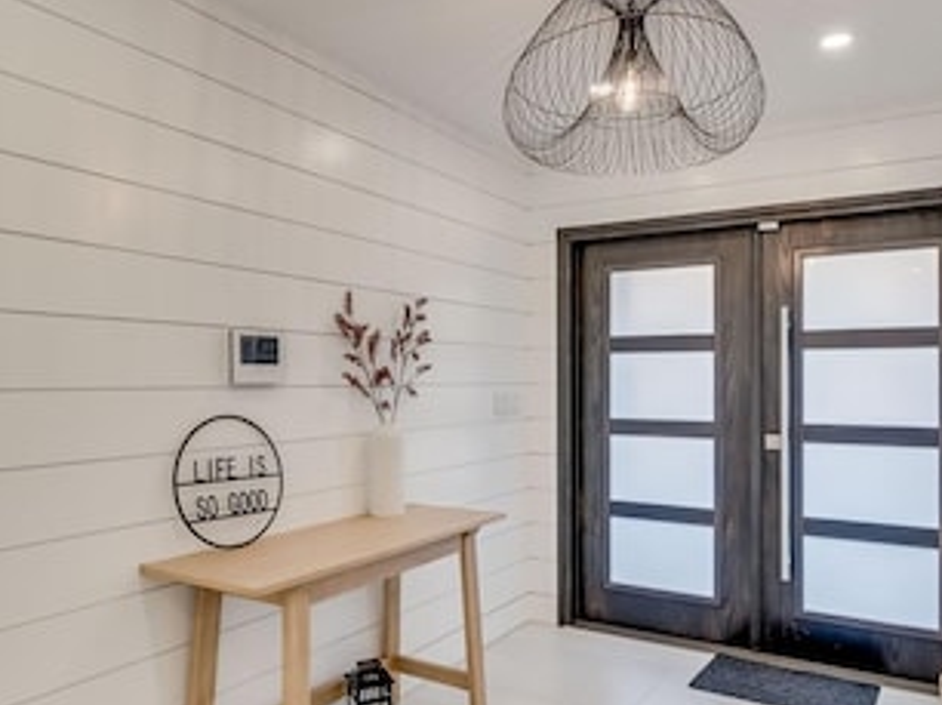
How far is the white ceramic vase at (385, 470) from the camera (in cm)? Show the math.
Edge pixels: (385, 423), (385, 515)
True size: about 33.9 cm
Size in the image = 515 - 423 = 92 px
Focal length: about 770 px
Depth = focal length * true size / size in the image = 770 * 33.9 / 92 = 283.7 cm
